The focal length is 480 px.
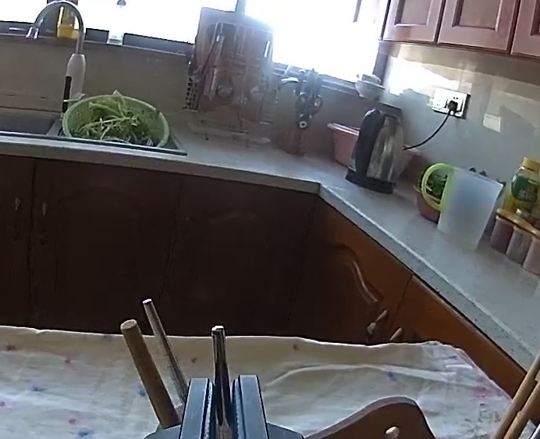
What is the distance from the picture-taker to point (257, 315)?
4.406 feet

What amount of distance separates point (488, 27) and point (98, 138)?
3.543 ft

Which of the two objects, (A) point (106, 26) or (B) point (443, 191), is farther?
(A) point (106, 26)

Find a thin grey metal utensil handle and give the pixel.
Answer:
[218, 354]

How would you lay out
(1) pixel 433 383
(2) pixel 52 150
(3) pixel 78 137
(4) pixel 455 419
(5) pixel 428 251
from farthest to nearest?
(3) pixel 78 137
(2) pixel 52 150
(5) pixel 428 251
(1) pixel 433 383
(4) pixel 455 419

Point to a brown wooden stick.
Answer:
(141, 373)

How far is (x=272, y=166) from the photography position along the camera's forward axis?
4.342 ft

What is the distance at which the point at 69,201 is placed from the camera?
3.534ft

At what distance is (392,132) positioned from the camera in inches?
53.32

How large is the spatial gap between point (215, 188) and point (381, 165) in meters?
0.499

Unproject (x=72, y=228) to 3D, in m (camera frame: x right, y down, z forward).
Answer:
(-0.477, 0.016, 1.101)

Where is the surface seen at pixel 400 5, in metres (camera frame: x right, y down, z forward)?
(0.444, -0.714, 1.454)

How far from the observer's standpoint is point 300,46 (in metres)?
1.880

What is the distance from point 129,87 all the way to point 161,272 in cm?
68.9

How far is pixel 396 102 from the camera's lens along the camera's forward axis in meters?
1.943

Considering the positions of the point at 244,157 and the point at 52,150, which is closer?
the point at 52,150

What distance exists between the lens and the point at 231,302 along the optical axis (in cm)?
130.5

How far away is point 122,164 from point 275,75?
67.5cm

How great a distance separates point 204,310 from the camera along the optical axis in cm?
128.8
